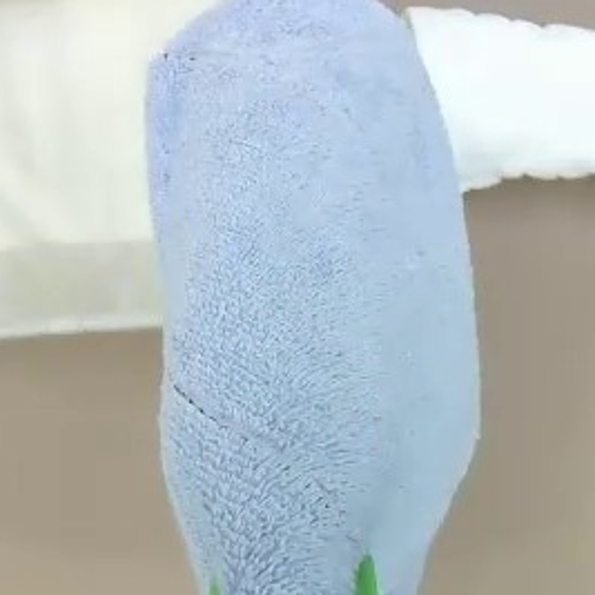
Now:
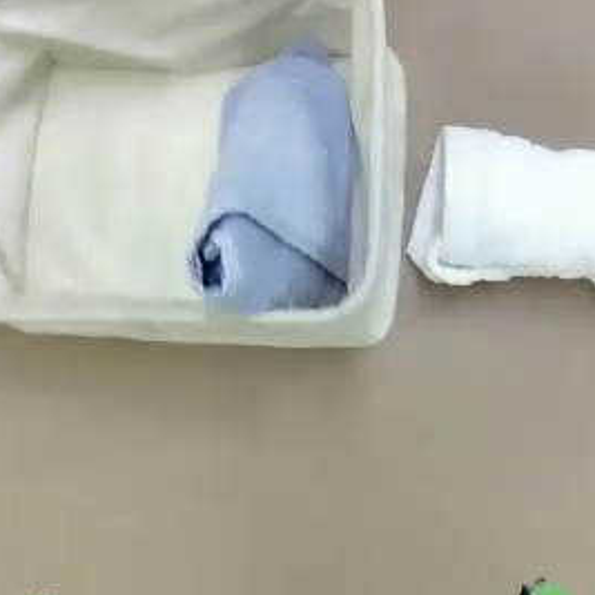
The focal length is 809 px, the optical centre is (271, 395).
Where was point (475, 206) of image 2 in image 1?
[455, 116]
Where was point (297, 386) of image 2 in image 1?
hidden
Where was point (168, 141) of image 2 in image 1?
[81, 55]
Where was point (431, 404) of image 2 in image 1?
hidden
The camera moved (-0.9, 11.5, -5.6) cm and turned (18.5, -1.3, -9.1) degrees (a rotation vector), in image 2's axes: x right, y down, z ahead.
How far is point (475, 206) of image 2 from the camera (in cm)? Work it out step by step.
In image 1: (455, 116)
Lens distortion: too large to triangulate
Estimated depth ≈ 45.1 cm
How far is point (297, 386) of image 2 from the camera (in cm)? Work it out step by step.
In image 1: hidden, so can't triangulate
Estimated depth ≈ 54.5 cm
